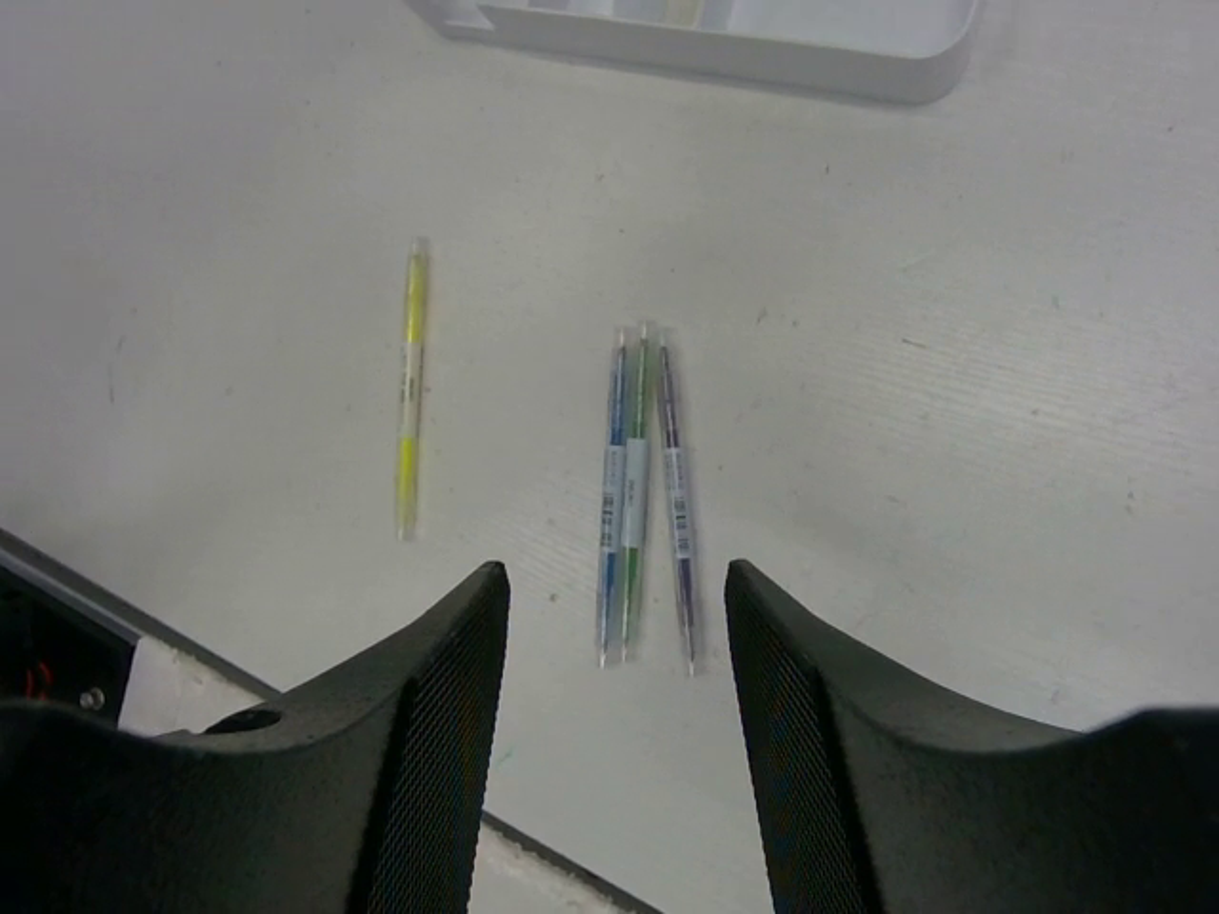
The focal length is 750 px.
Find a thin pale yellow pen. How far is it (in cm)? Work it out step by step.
Pixel: (410, 391)
Endpoints: (404, 540), (418, 241)
Size in the image = sqrt((418 - 404)^2 + (540 - 241)^2) = 299 px
Real size ≈ 15.2 cm
Depth = focal length * real size / size in the image = 750 * 15.2 / 299 = 38.1 cm
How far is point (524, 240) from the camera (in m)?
0.359
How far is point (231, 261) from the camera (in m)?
0.423
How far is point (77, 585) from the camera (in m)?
0.468
